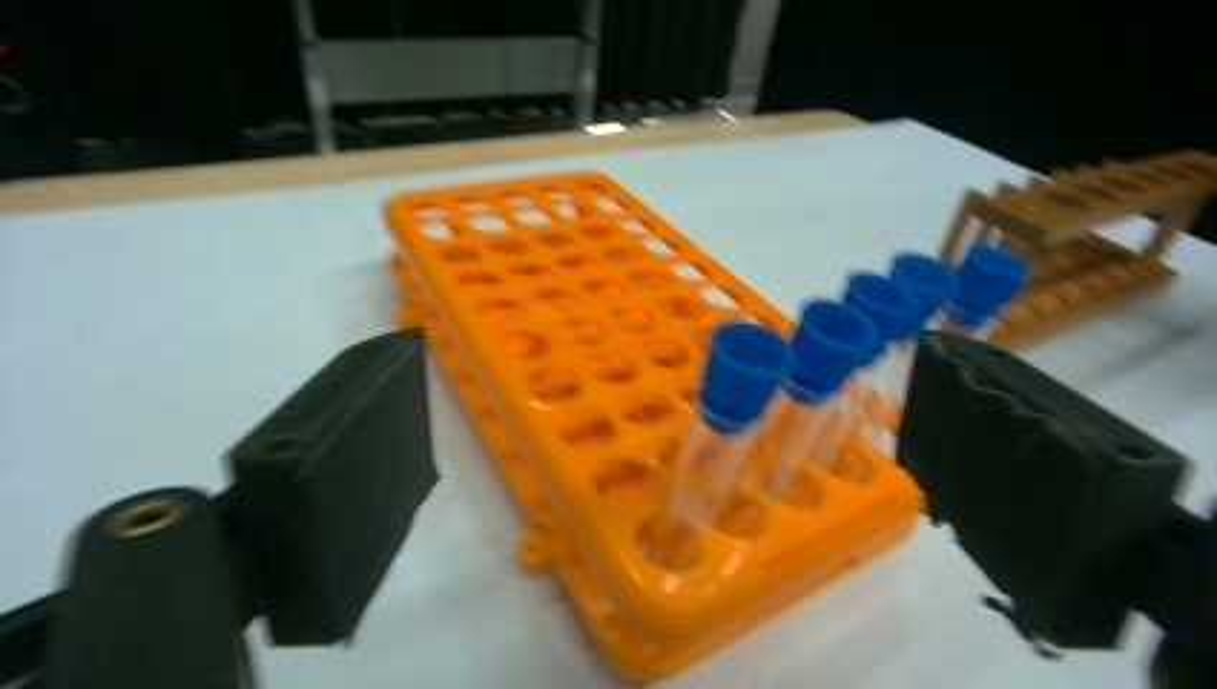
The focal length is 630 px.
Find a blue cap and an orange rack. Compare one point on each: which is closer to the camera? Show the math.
Blue cap: at (741, 351), depth: about 11.7 cm
Orange rack: at (569, 300), depth: about 25.1 cm
Depths: 11.7 < 25.1
Closer to the camera: blue cap
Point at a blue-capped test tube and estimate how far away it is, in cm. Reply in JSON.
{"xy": [807, 426], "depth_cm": 14.2}
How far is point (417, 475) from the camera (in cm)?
9.1
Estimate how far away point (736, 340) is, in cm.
11.7
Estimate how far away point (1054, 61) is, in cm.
99.5
